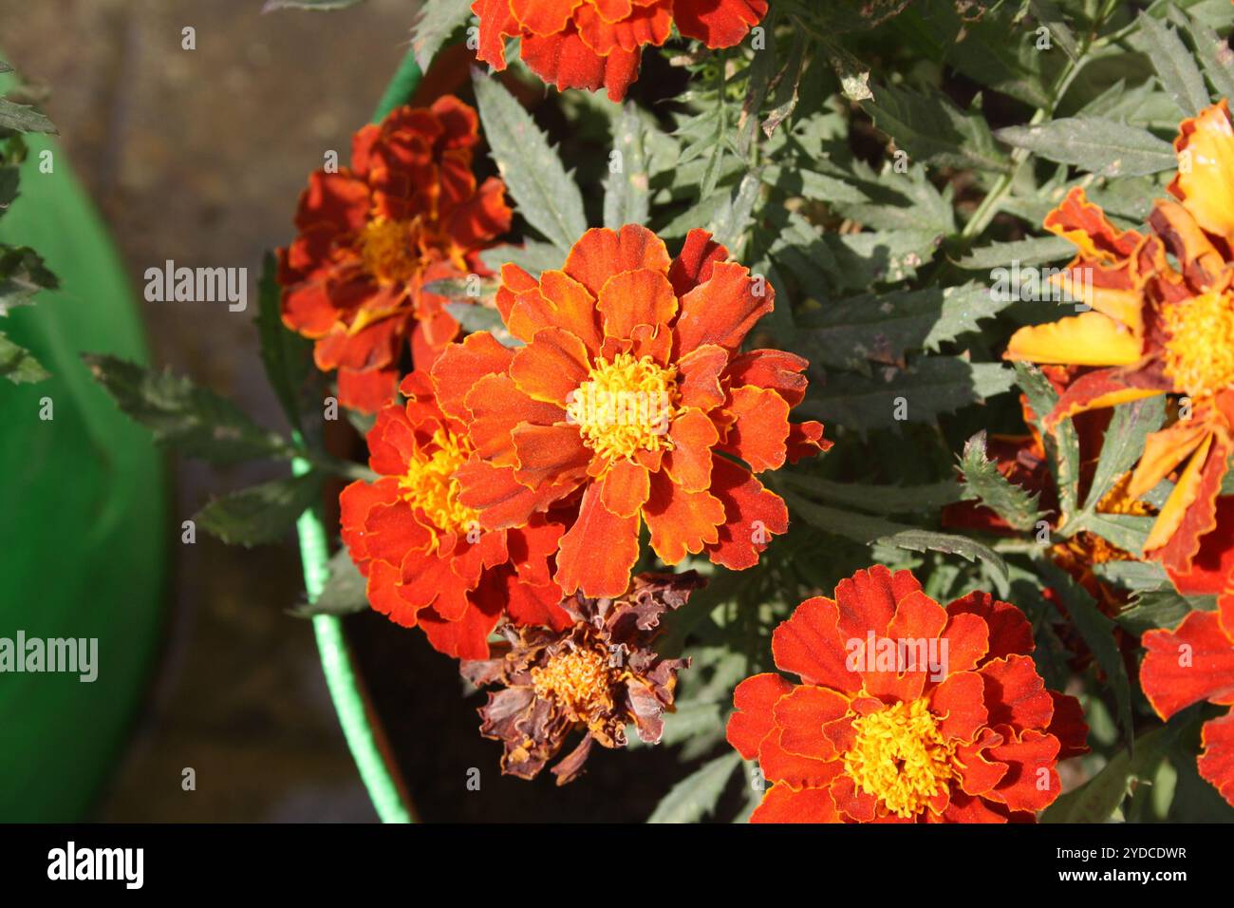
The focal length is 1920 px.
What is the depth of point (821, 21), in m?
0.27
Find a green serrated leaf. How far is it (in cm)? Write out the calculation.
Position in the image: (905, 393)
Opposite edges: (801, 410), (1011, 376)
Size in the image = √((1011 - 801)² + (410 - 376)²) = 213 px
True size ≈ 3.2 cm
Distance = focal length · true size / size in the image = 1920 · 3.2 / 213 = 28.8 cm
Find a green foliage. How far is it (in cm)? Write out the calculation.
Position in the image: (183, 413)
Opposite edges: (84, 358), (284, 455)
Size in the image = √((284 - 84)² + (455 - 358)²) = 222 px
True size ≈ 3.8 cm
Distance = focal length · true size / size in the image = 1920 · 3.8 / 222 = 32.9 cm
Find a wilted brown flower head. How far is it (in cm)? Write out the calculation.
Position in the image: (581, 678)
Opposite edges: (493, 738), (702, 582)
Size in the image = √((702 - 493)² + (738 - 582)²) = 261 px
True size ≈ 3.7 cm
Distance = focal length · true size / size in the image = 1920 · 3.7 / 261 = 27.2 cm
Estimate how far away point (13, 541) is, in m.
0.36
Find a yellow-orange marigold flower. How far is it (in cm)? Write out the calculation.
Position in the image: (629, 406)
Opposite edges: (456, 344), (826, 447)
Size in the image = √((826 - 456)² + (447 - 344)²) = 384 px
True size ≈ 5.2 cm
Distance = focal length · true size / size in the image = 1920 · 5.2 / 384 = 26.0 cm
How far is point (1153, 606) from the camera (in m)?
0.28
